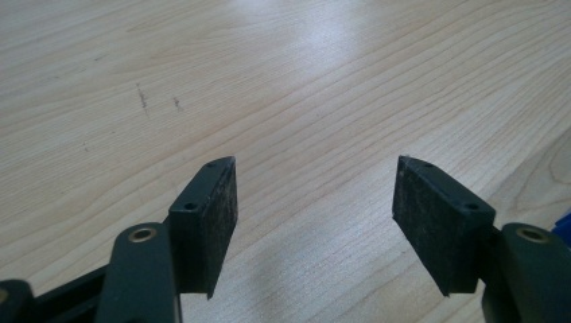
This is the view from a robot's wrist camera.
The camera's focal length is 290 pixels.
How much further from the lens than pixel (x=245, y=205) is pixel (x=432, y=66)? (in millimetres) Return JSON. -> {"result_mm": 45}
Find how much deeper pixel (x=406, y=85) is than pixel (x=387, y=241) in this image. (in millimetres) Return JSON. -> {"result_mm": 55}
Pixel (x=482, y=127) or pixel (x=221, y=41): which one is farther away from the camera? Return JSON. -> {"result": "pixel (x=221, y=41)"}
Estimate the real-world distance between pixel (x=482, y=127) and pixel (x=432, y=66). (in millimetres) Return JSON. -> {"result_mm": 56}
